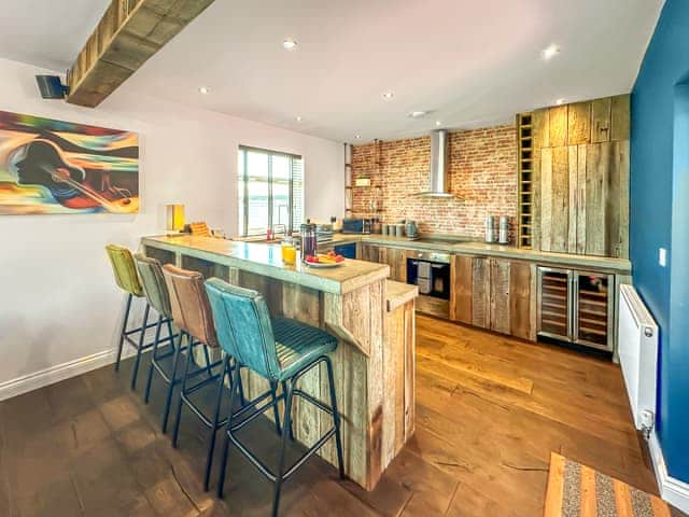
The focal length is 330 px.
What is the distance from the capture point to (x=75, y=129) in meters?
2.79

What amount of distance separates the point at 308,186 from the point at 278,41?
2986 mm

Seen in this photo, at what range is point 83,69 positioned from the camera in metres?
2.27

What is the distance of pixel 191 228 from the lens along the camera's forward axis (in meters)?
3.43

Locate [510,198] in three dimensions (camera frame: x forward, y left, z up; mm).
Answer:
(4477, -2232, 802)

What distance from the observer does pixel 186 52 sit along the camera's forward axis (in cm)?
238

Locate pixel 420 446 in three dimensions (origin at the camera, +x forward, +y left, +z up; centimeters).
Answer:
(209, -48, -118)

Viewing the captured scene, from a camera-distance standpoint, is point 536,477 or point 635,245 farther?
point 635,245

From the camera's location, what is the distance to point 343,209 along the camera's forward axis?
604 centimetres

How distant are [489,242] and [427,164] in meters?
1.60

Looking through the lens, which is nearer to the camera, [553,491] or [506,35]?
[553,491]

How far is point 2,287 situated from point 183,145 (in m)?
1.95

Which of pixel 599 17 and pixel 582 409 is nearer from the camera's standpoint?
pixel 599 17

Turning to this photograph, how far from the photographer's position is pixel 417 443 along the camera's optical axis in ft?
6.95

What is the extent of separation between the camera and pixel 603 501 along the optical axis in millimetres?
1645

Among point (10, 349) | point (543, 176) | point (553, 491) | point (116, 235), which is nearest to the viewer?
point (553, 491)

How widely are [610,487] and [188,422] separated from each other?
8.30 ft

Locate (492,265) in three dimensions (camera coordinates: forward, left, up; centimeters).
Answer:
(394, -175, -8)

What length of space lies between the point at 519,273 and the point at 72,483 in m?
4.09

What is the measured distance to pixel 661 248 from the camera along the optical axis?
6.32ft

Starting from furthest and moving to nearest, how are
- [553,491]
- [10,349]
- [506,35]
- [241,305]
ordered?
[10,349] → [506,35] → [553,491] → [241,305]

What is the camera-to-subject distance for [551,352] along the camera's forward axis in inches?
136

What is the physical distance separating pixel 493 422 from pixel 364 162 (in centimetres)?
464
